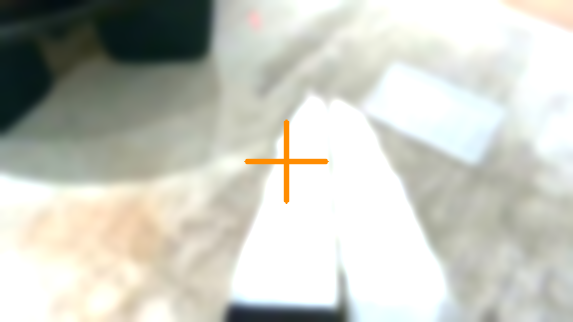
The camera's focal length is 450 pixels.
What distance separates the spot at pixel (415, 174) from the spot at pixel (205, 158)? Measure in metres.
0.423

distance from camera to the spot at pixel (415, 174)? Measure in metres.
0.893

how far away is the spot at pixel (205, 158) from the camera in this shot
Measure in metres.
0.899

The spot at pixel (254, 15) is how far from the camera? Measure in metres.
1.181

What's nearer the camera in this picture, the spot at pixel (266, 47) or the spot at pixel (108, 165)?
spot at pixel (108, 165)

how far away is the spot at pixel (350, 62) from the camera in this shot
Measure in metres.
1.081

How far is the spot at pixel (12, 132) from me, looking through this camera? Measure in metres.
0.927

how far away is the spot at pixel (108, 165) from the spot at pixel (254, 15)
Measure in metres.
0.568

